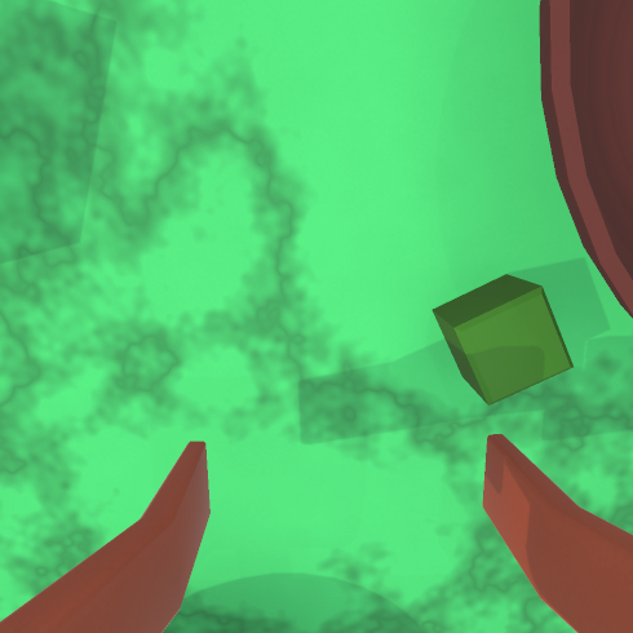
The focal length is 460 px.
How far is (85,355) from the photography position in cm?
13.5

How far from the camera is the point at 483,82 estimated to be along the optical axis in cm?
11.9

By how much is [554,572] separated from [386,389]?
6.4cm

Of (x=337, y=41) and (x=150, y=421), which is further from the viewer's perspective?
(x=150, y=421)

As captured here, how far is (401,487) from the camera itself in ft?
0.481

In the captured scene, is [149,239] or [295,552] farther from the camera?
[295,552]

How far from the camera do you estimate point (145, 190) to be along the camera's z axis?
0.407 ft

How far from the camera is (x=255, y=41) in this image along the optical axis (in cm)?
11.6

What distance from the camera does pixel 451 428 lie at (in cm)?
14.2

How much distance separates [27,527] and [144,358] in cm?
7.1

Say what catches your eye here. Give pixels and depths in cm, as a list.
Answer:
- block [503, 337]: 11.2 cm

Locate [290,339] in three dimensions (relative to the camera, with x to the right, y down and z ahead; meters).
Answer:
(-0.008, 0.007, 0.135)

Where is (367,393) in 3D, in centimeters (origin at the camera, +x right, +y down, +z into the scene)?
(1.5, 2.3, 13.9)

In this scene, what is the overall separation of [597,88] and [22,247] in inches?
6.07

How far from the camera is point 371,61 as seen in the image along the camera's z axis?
0.118 meters

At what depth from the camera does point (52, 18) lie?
0.375 ft

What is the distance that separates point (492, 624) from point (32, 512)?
6.22 inches
